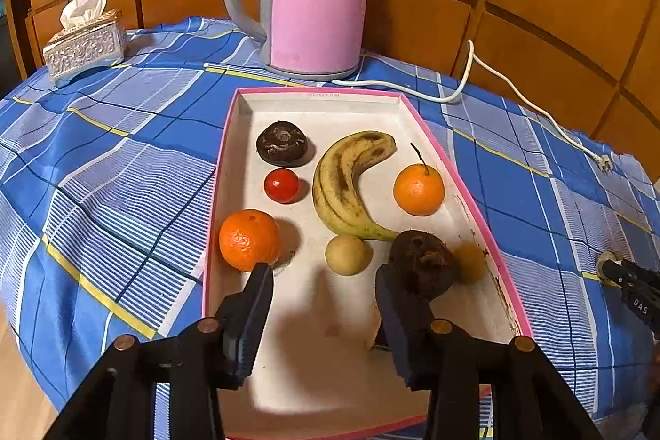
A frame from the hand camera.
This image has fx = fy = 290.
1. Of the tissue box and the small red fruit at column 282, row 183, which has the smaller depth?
the small red fruit
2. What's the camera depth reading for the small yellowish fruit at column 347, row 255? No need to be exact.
0.17 metres
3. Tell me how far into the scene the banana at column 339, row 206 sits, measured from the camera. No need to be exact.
0.19 metres
